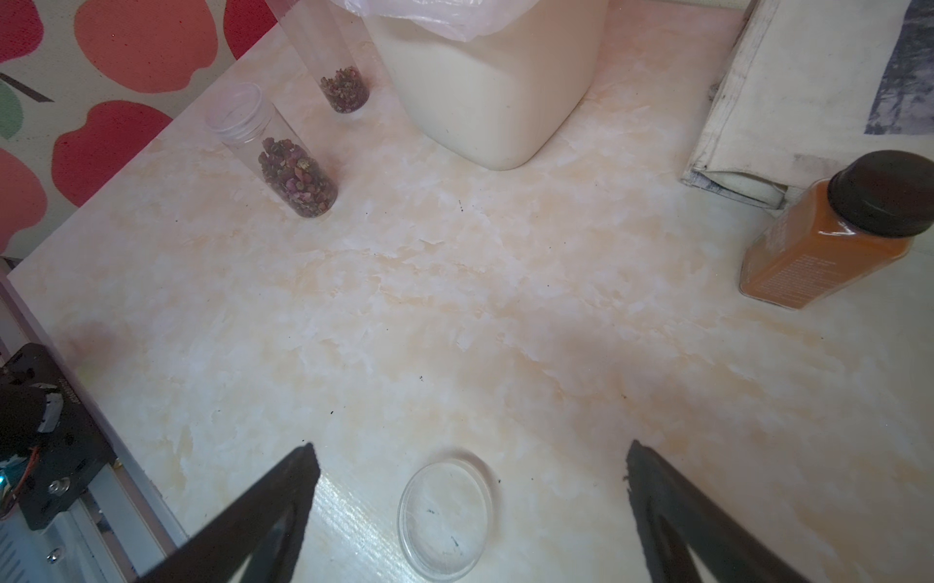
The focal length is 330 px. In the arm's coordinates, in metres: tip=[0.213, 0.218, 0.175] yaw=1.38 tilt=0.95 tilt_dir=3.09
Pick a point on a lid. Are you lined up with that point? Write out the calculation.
Lid: pixel (445, 506)
Where the gripper would land if lowered straight down: (514, 464)
Offset right in the picture ≈ -0.051 m
Offset up in the picture ≈ -0.025 m
Picture right, in the arm's axes = (cos(yaw), sin(yaw)) = (cos(1.38), sin(1.38)) = (0.190, 0.982)
Picture up, in the arm's axes = (-sin(yaw), cos(yaw)) = (-0.982, 0.190)
Move = offset right · picture right + offset up · picture up = -0.051 · (0.190, 0.982) + (-0.025) · (-0.982, 0.190) = (0.015, -0.055) m
Target = tip + move = (0.213, 0.218) + (0.015, -0.055) = (0.228, 0.163) m
Distance to move = √(0.015² + (-0.055)²) = 0.057 m
Lined up (within 0.02 m)? 0.057 ≥ 0.02, so no
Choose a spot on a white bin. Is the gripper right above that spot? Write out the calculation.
White bin: pixel (491, 92)
Where the gripper would land if lowered straight down: (514, 464)
Offset right in the picture ≈ 0.004 m
Offset up in the picture ≈ 0.244 m
Picture right, in the arm's axes = (cos(yaw), sin(yaw)) = (cos(1.38), sin(1.38)) = (0.190, 0.982)
Picture up, in the arm's axes = (-sin(yaw), cos(yaw)) = (-0.982, 0.190)
Move = offset right · picture right + offset up · picture up = 0.004 · (0.190, 0.982) + 0.244 · (-0.982, 0.190) = (-0.239, 0.050) m
Target = tip + move = (0.213, 0.218) + (-0.239, 0.050) = (-0.026, 0.268) m
Distance to move = √((-0.239)² + 0.050²) = 0.244 m
Lined up (within 0.02 m)? 0.244 ≥ 0.02, so no
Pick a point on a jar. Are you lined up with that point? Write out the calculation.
Jar: pixel (244, 120)
Where the gripper would land if lowered straight down: (514, 464)
Offset right in the picture ≈ -0.204 m
Offset up in the picture ≈ 0.240 m
Picture right, in the arm's axes = (cos(yaw), sin(yaw)) = (cos(1.38), sin(1.38)) = (0.190, 0.982)
Picture up, in the arm's axes = (-sin(yaw), cos(yaw)) = (-0.982, 0.190)
Move = offset right · picture right + offset up · picture up = -0.204 · (0.190, 0.982) + 0.240 · (-0.982, 0.190) = (-0.274, -0.155) m
Target = tip + move = (0.213, 0.218) + (-0.274, -0.155) = (-0.061, 0.063) m
Distance to move = √((-0.274)² + (-0.155)²) = 0.315 m
Lined up (within 0.02 m)? 0.315 ≥ 0.02, so no
